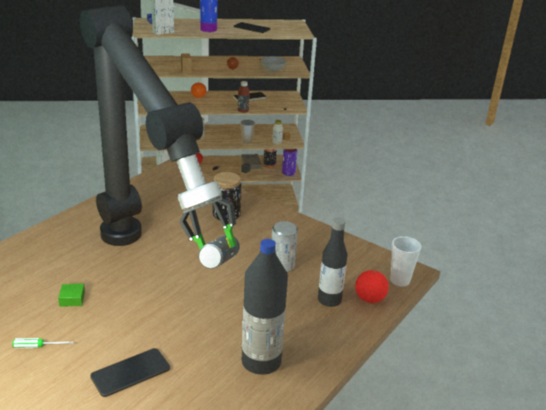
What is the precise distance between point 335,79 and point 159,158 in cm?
187.0

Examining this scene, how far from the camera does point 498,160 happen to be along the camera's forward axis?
162.96 inches

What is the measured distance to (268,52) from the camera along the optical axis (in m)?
4.602

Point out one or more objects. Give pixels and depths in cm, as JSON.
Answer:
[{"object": "bottle", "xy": [264, 311], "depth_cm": 135.2}]

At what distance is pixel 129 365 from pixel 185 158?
1.499 feet

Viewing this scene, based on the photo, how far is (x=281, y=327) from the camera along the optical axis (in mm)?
1403

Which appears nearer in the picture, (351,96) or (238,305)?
(238,305)

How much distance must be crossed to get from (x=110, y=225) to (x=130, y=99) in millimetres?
2975

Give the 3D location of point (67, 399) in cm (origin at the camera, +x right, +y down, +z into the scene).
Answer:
(-41.4, 39.2, 135.6)

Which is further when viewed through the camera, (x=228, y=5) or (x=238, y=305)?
(x=228, y=5)

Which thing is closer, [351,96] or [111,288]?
[111,288]

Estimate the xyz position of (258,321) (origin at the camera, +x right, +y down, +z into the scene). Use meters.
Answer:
(-0.029, 0.237, 1.367)

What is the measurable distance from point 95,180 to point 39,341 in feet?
7.486

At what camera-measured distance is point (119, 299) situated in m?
1.633

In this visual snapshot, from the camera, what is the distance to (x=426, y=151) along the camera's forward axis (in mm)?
4191

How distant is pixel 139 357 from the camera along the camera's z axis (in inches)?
57.30

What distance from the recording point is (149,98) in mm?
1442

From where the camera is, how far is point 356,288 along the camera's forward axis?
1657 mm
